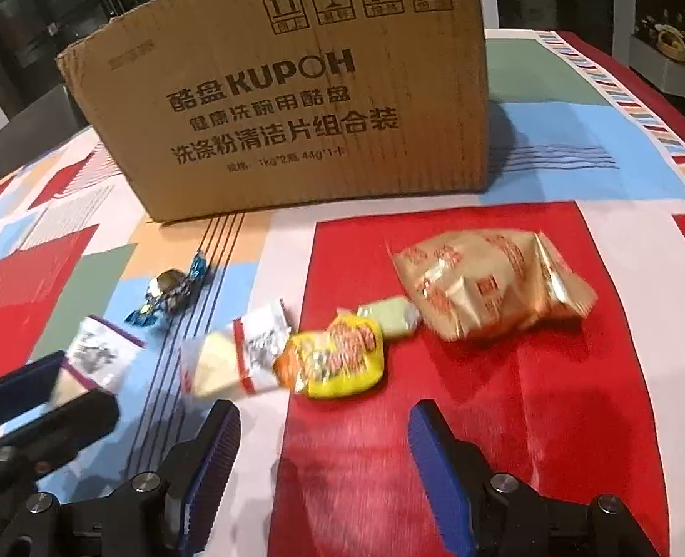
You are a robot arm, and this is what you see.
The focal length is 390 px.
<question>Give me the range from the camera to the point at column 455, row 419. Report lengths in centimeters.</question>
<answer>approx. 13.7 cm</answer>
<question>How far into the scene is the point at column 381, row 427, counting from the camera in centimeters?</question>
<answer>approx. 14.1 cm</answer>
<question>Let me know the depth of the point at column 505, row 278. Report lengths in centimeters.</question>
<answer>approx. 12.8 cm</answer>
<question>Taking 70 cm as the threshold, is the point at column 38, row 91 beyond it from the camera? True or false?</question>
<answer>true</answer>
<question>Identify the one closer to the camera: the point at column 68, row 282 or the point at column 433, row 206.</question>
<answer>the point at column 433, row 206</answer>
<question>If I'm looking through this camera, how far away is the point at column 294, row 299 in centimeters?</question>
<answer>approx. 19.2 cm</answer>
